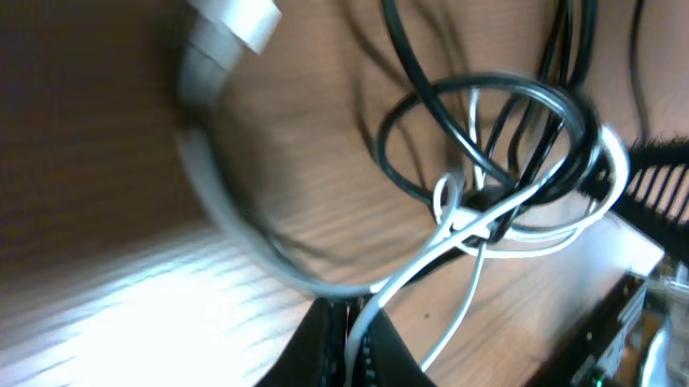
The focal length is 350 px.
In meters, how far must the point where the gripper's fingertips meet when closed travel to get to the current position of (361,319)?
0.017

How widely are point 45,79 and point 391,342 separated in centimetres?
9.6

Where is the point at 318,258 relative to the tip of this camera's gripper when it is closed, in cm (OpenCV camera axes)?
(-1.1, -0.8, 4.3)

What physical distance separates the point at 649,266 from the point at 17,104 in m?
0.697

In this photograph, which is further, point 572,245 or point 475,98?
point 572,245

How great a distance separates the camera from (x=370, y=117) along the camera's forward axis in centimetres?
13.8

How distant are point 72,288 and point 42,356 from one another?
0.019 m

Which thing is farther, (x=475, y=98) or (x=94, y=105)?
(x=475, y=98)

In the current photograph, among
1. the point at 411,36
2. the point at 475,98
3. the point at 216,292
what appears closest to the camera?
the point at 216,292

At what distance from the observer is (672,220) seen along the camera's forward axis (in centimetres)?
17.1

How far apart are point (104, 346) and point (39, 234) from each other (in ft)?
0.122

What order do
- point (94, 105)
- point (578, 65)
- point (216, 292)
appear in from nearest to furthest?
point (94, 105) → point (216, 292) → point (578, 65)

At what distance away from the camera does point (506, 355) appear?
0.274 metres

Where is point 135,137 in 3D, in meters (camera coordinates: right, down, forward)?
(-0.056, -0.015, 0.092)

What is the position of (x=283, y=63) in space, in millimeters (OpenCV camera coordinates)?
(-20, -42, 112)

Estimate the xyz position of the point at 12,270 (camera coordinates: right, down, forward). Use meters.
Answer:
(-0.080, 0.018, 0.083)

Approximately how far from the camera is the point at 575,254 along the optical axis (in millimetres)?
316

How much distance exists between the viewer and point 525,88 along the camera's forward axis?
12.0 cm

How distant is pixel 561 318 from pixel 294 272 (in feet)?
1.036

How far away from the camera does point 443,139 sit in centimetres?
16.7

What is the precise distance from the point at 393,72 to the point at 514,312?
0.215 meters

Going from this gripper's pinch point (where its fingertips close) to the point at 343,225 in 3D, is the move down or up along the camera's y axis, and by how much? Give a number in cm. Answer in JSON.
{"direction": "up", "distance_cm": 2.1}

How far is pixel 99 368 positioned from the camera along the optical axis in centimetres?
10.0

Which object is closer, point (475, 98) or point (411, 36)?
point (411, 36)

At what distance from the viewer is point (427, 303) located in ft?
0.629

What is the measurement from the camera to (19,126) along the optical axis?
0.078 metres

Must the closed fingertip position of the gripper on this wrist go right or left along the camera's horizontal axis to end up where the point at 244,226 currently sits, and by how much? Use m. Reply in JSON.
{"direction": "left", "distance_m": 0.033}
